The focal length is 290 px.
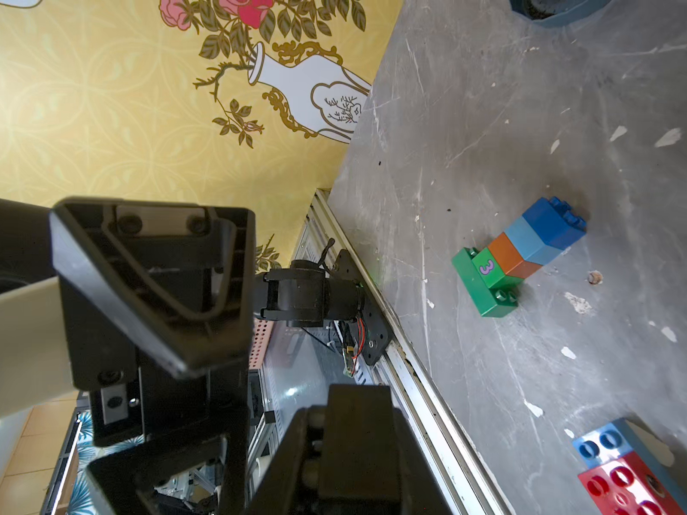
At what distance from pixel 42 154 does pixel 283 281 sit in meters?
0.46

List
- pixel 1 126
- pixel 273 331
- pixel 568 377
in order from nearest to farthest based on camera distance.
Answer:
1. pixel 568 377
2. pixel 1 126
3. pixel 273 331

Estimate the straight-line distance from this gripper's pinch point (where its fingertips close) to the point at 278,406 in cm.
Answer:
72.2

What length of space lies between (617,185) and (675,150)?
0.109ft

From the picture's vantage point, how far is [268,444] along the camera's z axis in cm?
71.8

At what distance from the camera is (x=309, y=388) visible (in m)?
0.59

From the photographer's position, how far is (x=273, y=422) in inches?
29.35

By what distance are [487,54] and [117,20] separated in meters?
0.51

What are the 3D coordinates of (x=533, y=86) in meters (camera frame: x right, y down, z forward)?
(0.182, -0.153, 0.278)

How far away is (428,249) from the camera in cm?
36.4

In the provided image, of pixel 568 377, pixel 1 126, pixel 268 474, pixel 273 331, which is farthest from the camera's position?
pixel 273 331

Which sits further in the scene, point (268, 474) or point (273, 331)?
point (273, 331)

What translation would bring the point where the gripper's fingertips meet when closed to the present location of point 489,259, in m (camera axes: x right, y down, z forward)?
(0.129, -0.050, 0.164)

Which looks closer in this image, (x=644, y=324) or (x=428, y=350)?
(x=644, y=324)

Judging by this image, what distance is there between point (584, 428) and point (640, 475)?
49 mm

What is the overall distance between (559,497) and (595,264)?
0.556 ft

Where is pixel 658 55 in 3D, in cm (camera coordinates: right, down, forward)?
(22.3, -13.4, 20.6)

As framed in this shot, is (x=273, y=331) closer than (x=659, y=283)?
No

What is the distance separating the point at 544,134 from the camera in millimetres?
264

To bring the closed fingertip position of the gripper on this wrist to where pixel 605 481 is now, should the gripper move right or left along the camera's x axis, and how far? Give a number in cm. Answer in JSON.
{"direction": "right", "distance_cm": 15.8}

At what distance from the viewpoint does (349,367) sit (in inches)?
17.79

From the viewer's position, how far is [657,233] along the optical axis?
0.640 feet

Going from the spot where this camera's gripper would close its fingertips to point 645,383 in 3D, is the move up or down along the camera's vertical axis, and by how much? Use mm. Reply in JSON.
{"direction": "down", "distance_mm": 27}

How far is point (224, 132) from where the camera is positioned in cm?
54.7

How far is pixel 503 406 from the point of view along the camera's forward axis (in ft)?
0.87

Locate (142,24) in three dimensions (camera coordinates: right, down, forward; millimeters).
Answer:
(-300, -324, 433)

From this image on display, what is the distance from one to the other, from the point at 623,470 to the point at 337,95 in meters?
0.61
